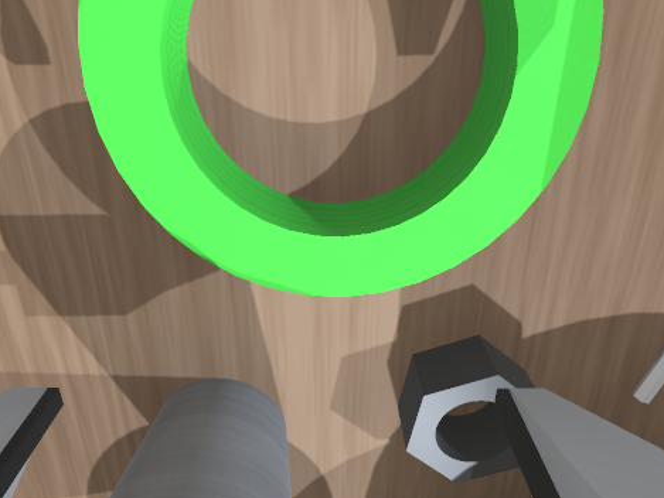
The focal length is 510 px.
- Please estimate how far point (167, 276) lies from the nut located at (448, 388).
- 9.1 cm.
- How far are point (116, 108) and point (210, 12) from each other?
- 3.5 cm.
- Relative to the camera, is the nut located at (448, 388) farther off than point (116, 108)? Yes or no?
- Yes.
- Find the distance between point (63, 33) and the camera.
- 12.7 cm.
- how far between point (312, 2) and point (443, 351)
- 11.0 cm.
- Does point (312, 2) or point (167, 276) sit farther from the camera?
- Point (167, 276).
